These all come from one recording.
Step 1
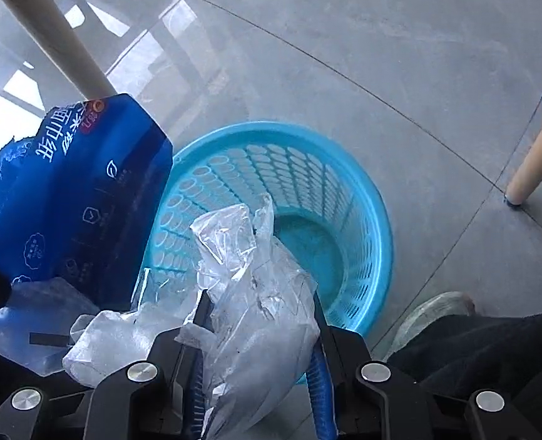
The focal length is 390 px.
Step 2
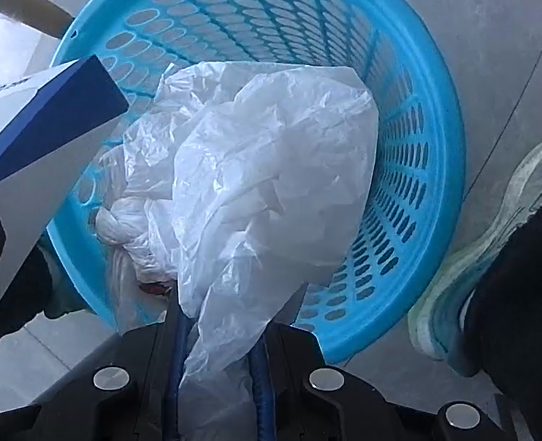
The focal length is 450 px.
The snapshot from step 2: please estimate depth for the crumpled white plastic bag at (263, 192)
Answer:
~0.105 m
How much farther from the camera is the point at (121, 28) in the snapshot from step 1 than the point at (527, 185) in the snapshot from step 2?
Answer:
0.425 m
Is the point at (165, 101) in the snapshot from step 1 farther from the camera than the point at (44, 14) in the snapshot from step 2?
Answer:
yep
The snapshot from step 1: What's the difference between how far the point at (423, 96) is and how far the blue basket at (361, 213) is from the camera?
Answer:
~0.245 m
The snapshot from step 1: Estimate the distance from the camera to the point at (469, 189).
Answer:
~0.579 m
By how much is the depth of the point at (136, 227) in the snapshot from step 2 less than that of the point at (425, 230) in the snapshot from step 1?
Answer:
0.453 m
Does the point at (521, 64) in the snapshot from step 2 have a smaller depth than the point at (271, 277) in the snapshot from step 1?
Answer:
nope
